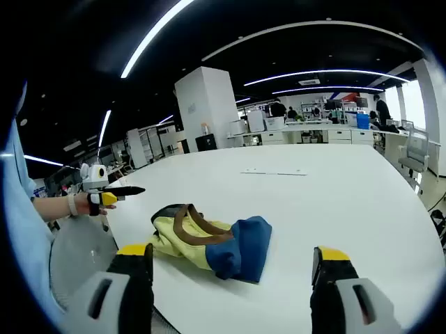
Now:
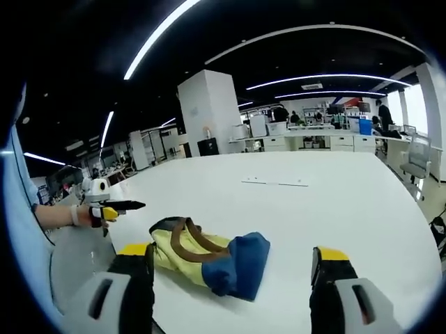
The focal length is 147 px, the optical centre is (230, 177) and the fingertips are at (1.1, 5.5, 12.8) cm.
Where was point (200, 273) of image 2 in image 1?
[204, 255]
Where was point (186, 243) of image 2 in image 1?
[189, 229]
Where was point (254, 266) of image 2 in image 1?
[257, 248]
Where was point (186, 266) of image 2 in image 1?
[189, 250]
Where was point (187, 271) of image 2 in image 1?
[190, 255]
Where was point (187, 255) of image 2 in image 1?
[190, 239]
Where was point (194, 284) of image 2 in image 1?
[197, 268]
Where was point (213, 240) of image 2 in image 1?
[216, 224]
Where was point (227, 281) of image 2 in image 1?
[232, 262]
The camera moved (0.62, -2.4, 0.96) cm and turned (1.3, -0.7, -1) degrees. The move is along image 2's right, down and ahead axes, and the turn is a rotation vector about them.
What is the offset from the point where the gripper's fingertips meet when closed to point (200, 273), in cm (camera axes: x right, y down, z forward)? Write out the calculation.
Same point in image 1: (204, 255)
Lens distortion: too large to triangulate
Depth: about 19.3 cm
Right of the camera: about -4.8 cm
Down from the camera: about 15.1 cm
Offset = (right, down, depth) - fingertips = (-4.8, 15.1, 19.3) - (1.1, 5.5, 12.8) = (-5.9, 9.6, 6.5) cm
Between the fingers? no
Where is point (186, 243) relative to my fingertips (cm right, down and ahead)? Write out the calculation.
Same point in image 1: (189, 229)
Lens distortion: too large to triangulate
Depth: about 25.5 cm
Right of the camera: about -8.6 cm
Down from the camera: about 12.8 cm
Offset = (right, down, depth) - fingertips = (-8.6, 12.8, 25.5) - (1.1, 5.5, 12.8) = (-9.7, 7.3, 12.7) cm
Between the fingers? no
